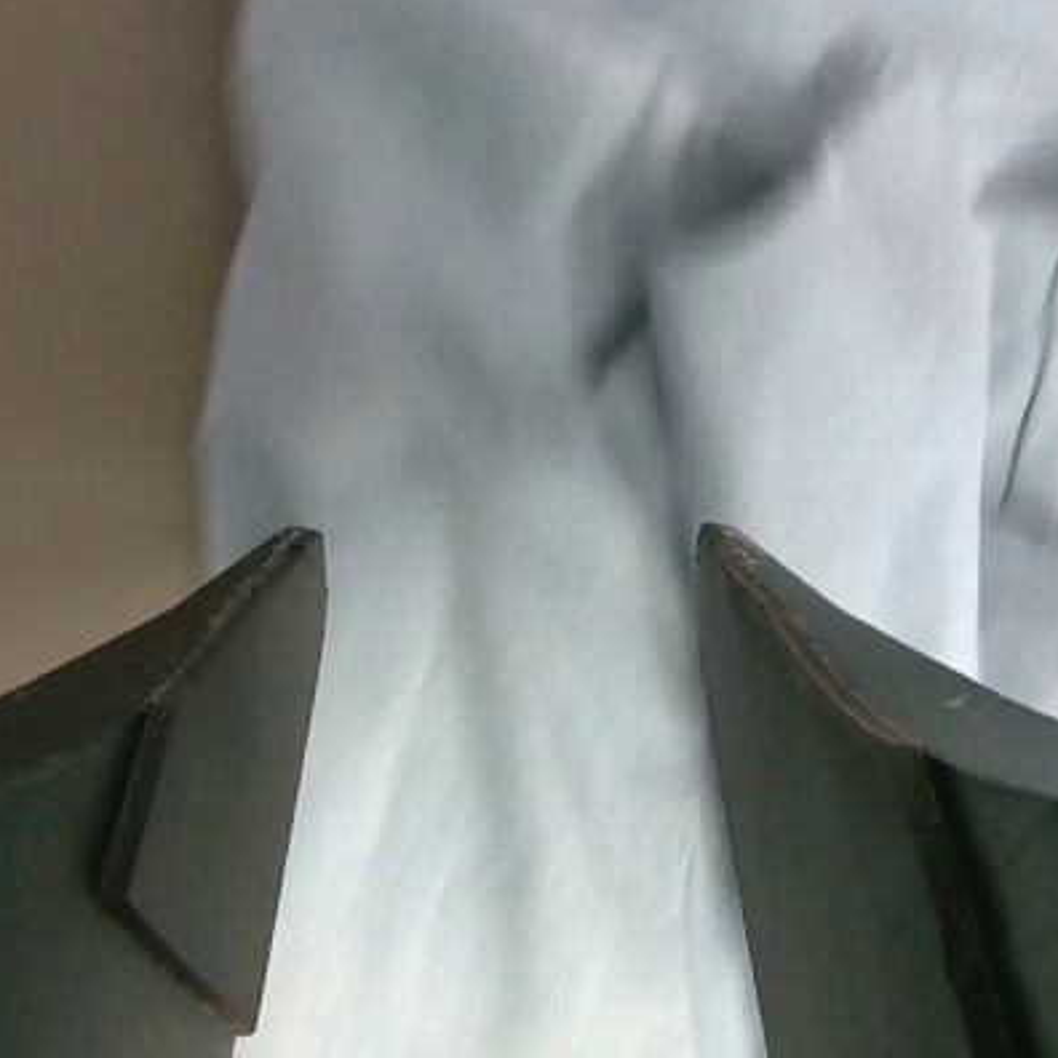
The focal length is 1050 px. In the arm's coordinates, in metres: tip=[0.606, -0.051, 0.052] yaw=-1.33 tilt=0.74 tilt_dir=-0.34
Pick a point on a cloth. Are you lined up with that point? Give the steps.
Cloth: at (695, 191)
Where the gripper would land if it went straight down: (455, 512)
Error right in the picture ≈ 0.038 m
Error up in the picture ≈ 0.049 m
Picture right, in the arm's axes = (cos(yaw), sin(yaw)) = (cos(-1.33), sin(-1.33)) = (0.238, -0.971)
Picture up, in the arm's axes = (-sin(yaw), cos(yaw)) = (0.971, 0.238)
Move = error right × picture right + error up × picture up = 0.038 × (0.238, -0.971) + 0.049 × (0.971, 0.238) = (0.057, -0.025) m
New position = tip + move = (0.606, -0.051) + (0.057, -0.025) = (0.663, -0.076) m
Length of the move = √(0.057² + (-0.025)²) = 0.062 m
Lined up (within 0.02 m)? 0.062 ≥ 0.02, so no
